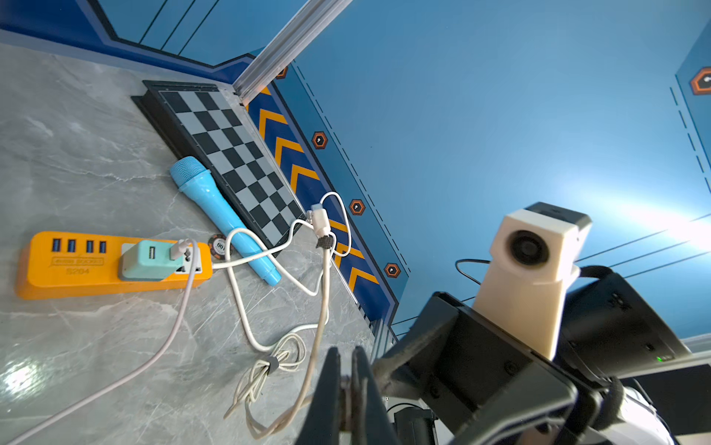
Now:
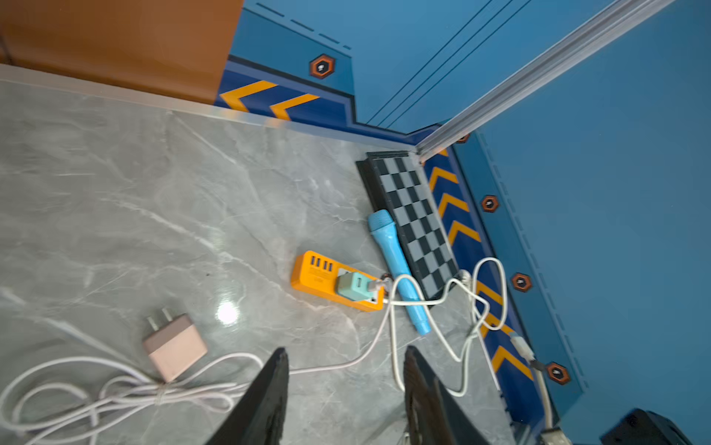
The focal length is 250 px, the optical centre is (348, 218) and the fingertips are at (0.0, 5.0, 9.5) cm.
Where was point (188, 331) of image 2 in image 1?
out of view
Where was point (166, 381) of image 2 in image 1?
out of view
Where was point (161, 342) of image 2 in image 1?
out of view
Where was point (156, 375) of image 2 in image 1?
out of view
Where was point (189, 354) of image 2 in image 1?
out of view
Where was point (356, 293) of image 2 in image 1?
[153, 269]
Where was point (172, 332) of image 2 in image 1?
out of view
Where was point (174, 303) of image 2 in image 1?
out of view
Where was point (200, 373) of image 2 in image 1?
out of view
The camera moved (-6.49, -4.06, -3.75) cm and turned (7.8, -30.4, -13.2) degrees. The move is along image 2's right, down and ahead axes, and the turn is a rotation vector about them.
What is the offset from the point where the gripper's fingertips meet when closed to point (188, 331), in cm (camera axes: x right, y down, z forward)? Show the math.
In image 1: out of view, so can't triangulate
Estimated depth ≈ 25.2 cm
Right of the camera ≈ -16.1 cm
Down from the camera ≈ 10.7 cm
From the fingertips = (right, down, depth) − fingertips = (-16.1, 10.7, 25.2) − (0.0, 5.0, 9.5) = (-16.1, 5.7, 15.7) cm
Would the fingertips close on that exact spot? no
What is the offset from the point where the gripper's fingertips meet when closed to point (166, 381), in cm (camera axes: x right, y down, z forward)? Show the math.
In image 1: out of view, so can't triangulate
Estimated depth ≈ 23.4 cm
Right of the camera ≈ -17.0 cm
Down from the camera ≈ 14.3 cm
From the fingertips = (right, down, depth) − fingertips = (-17.0, 14.3, 23.4) − (0.0, 5.0, 9.5) = (-17.0, 9.3, 13.9) cm
Would the fingertips close on that exact spot? no
